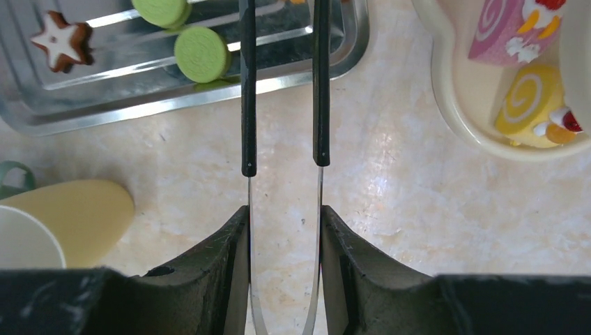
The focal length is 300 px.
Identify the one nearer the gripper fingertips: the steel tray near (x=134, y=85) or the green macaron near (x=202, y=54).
green macaron
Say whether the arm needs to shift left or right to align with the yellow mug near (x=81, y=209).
left
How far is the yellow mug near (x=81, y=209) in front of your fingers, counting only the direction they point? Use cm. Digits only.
5
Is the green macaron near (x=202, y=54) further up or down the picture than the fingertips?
up
